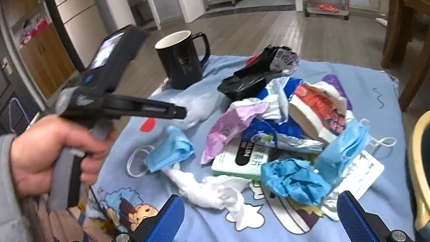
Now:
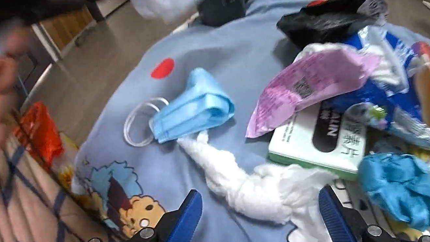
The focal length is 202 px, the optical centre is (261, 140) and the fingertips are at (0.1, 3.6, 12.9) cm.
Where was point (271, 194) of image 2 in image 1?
[209, 190]
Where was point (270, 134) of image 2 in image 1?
[213, 160]
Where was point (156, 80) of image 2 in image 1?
[144, 133]
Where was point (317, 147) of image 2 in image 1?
[238, 163]
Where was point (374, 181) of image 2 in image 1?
[266, 177]
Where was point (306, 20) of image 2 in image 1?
[233, 84]
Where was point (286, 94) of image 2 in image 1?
[218, 136]
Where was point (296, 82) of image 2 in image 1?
[222, 128]
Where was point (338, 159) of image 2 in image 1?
[250, 169]
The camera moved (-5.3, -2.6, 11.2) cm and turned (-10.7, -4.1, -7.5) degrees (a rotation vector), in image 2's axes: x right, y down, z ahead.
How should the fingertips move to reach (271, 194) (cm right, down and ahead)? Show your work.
Match in image 1: (209, 190)
Lens distortion: small
Corrected for the turn = (209, 190) rotated by (10.7, 4.1, 7.5) degrees = (222, 145)
Disparity in x = 222 - 271 = -49 px
Pixels from centre = 222 - 261 = -39 px
Depth = (focal length × move right - pixels from centre × move ahead) / disparity = (202 × (-5.3) - (-39) × 11.2) / (-49) = (-1070.6 - (-436.8)) / (-49) = -633.8 / (-49) = 12.9 cm
Right of the camera ≈ 0.7 cm
Down from the camera ≈ 3.6 cm
From the fingertips = (right, down, depth) - fingertips = (0.7, 3.6, 12.9) - (0.1, 3.6, 12.9) = (0.6, 0.0, 0.0) cm
Between the fingers? yes
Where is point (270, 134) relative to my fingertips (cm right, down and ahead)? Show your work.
Match in image 1: (213, 160)
Lens distortion: small
Corrected for the turn = (213, 160) rotated by (10.7, 4.1, 7.5) degrees = (228, 117)
Disparity in x = 228 - 270 = -42 px
Pixels from centre = 228 - 261 = -33 px
Depth = (focal length × move right - pixels from centre × move ahead) / disparity = (202 × (-5.3) - (-33) × 11.2) / (-42) = (-1070.6 - (-369.6)) / (-42) = -701 / (-42) = 16.7 cm
Right of the camera = (x - centre x) × depth / focal length = (270 - 261) × 16.7 / 202 = 0.7 cm
Down from the camera = (y - centre y) × depth / focal length = (134 - 140) × 16.7 / 202 = -0.5 cm
From the fingertips = (right, down, depth) - fingertips = (0.7, -0.5, 16.7) - (0.1, 3.6, 12.9) = (0.6, -4.1, 3.8) cm
Between the fingers? no
